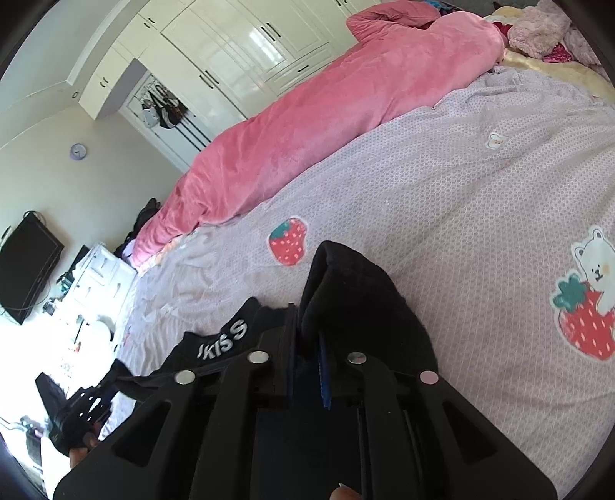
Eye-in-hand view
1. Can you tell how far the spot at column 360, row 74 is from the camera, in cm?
26.7
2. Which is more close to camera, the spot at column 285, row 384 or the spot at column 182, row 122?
spot at column 285, row 384
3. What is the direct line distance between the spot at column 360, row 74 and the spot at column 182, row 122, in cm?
322.1
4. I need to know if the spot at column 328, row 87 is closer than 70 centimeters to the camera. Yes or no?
Yes.
